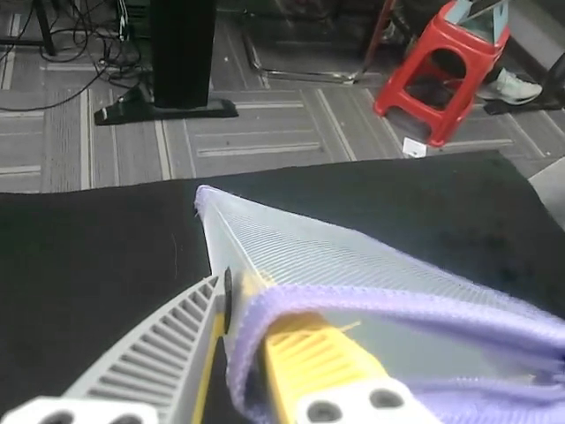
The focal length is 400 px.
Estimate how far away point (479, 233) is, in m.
0.419
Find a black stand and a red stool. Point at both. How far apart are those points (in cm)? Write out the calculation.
Black stand: at (183, 26), depth ≈ 107.9 cm
Red stool: at (479, 55), depth ≈ 131.3 cm
Offset across the image ≈ 91.5 cm
Depth offset = 131.3 − 107.9 = 23.4 cm
Straight-line distance = √(offset across the image² + depth offset²) = √(91.5² + 23.4²) = 94.4 cm
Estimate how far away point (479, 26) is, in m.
1.367
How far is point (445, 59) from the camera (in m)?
1.509
